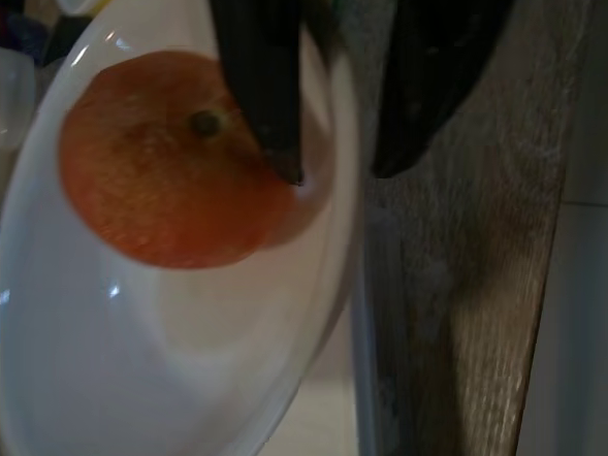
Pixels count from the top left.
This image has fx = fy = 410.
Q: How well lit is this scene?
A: Rather dimly lit
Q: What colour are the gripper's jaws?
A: The gripper's jaws are black.
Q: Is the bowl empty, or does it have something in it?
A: Something in it
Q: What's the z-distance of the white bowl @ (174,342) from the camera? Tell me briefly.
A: It's about 6.3 inches away.
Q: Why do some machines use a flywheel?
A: A flywheel stores rotational energy and helps keep a machine's speed steady.
